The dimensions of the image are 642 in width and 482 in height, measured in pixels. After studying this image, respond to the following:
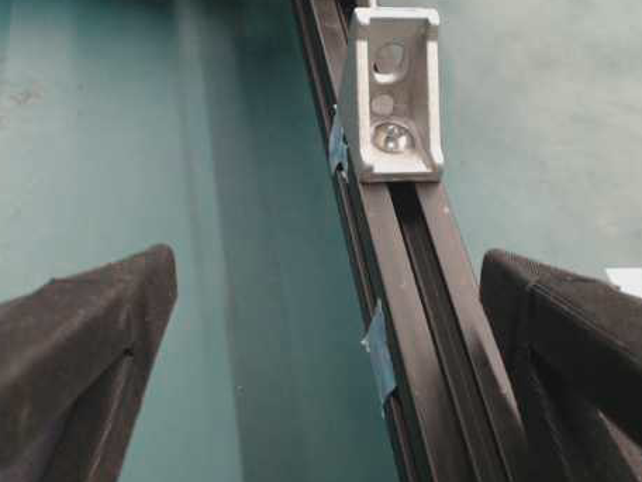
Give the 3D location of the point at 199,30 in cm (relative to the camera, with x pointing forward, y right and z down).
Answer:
(29.8, -4.1, -7.0)

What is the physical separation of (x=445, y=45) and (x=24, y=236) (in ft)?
0.52

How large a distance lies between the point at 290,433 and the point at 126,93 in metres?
0.13

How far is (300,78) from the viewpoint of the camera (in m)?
0.28

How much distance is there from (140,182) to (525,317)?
13.1 centimetres

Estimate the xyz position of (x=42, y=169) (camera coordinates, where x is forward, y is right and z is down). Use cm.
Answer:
(24.1, -7.5, -1.9)

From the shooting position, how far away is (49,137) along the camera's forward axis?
25.1cm

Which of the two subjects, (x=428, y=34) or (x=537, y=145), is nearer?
(x=428, y=34)

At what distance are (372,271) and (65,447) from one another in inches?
3.01

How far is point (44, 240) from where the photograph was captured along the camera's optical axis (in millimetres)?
223

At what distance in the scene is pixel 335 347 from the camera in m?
0.21

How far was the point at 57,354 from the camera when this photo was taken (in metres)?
0.10

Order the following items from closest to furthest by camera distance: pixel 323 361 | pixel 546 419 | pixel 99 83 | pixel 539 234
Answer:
pixel 546 419, pixel 323 361, pixel 539 234, pixel 99 83

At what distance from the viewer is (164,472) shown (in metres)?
0.18

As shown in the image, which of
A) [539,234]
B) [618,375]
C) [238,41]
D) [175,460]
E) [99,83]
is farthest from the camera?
[238,41]

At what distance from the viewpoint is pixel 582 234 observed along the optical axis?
0.25m

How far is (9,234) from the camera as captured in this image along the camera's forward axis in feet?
0.73

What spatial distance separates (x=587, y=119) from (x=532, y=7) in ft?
0.22

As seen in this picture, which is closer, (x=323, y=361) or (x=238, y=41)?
(x=323, y=361)

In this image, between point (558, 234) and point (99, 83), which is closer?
point (558, 234)

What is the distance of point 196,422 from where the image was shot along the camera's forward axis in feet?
0.63

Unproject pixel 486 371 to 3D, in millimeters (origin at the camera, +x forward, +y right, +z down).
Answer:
(162, 30, 23)

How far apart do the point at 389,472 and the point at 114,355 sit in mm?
79
